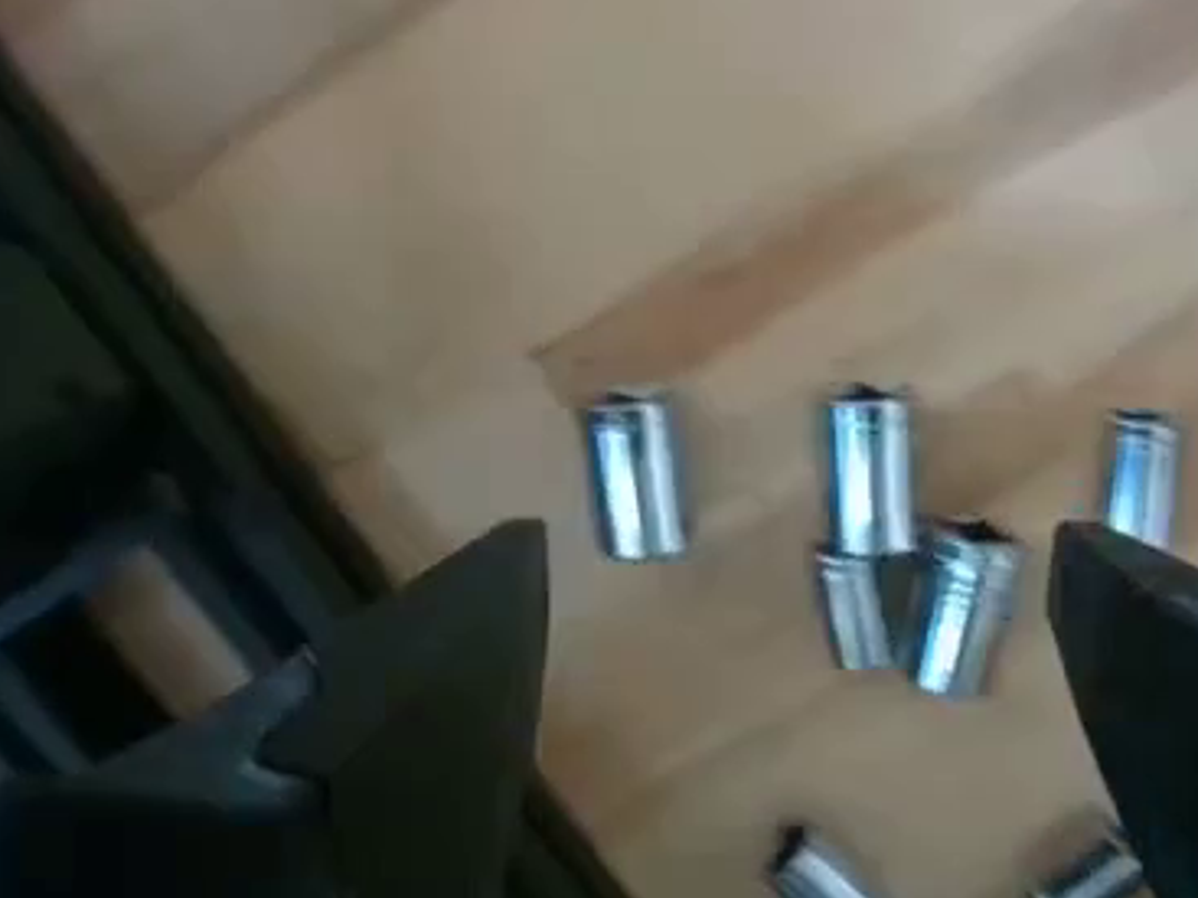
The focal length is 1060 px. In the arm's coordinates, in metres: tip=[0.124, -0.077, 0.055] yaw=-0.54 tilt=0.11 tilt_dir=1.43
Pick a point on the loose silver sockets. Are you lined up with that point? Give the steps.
Loose silver sockets: at (879, 524)
Spot straight below the gripper: (787, 391)
Error right in the image: about 0.016 m
Error up in the image: about -0.021 m
Image right, in the arm's axes = (cos(yaw), sin(yaw)) = (cos(-0.54), sin(-0.54)) = (0.858, -0.514)
Image up, in the arm's axes = (-sin(yaw), cos(yaw)) = (0.514, 0.858)
Move = error right * image right + error up * image up = 0.016 * (0.858, -0.514) + (-0.021) * (0.514, 0.858) = (0.003, -0.026) m
New position = tip + move = (0.124, -0.077) + (0.003, -0.026) = (0.127, -0.103) m
Distance to move = sqrt(0.003^2 + (-0.026)^2) = 0.026 m
Lined up (within 0.02 m)? 0.026 >= 0.02, so no
